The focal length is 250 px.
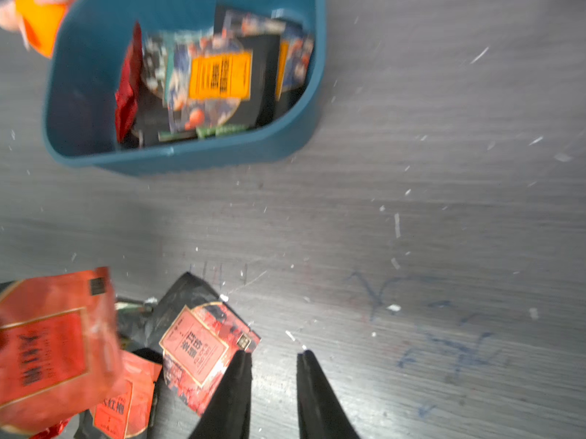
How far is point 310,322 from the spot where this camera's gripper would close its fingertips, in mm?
103

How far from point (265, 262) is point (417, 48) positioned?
205 mm

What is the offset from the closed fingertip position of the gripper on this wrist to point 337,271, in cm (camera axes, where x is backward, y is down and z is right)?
(-9.9, -1.3, 3.8)

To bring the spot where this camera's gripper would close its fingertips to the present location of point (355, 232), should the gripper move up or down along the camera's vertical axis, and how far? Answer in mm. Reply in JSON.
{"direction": "up", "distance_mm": 42}

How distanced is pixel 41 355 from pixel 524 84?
339mm

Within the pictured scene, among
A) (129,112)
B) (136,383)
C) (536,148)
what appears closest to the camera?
(536,148)

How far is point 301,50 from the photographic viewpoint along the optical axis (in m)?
0.207

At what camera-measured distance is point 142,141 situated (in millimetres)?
208

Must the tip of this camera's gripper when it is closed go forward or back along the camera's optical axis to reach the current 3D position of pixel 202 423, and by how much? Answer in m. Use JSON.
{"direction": "back", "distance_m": 0.034}

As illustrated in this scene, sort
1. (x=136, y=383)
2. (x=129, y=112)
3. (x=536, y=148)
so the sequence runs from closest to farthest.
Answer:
(x=536, y=148), (x=136, y=383), (x=129, y=112)

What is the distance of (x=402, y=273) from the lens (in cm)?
18.3

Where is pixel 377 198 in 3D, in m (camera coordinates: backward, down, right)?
(-0.195, -0.015, 0.065)

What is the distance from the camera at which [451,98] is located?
193mm

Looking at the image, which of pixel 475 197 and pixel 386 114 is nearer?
pixel 475 197

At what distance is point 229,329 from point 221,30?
0.232m

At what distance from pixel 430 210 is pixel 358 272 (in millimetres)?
67

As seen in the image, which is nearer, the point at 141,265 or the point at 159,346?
the point at 159,346

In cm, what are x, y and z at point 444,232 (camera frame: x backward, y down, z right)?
(-18.1, 0.9, 10.8)

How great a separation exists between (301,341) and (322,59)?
185mm

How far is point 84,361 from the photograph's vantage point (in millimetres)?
134

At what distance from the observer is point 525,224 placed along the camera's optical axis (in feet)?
0.559

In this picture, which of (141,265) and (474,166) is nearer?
(474,166)

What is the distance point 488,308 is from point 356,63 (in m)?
0.200

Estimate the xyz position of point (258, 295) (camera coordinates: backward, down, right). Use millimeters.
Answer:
(-206, 60, -30)

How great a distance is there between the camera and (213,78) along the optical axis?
19.0cm

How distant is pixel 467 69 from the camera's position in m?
0.193

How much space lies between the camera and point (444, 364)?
0.169 meters
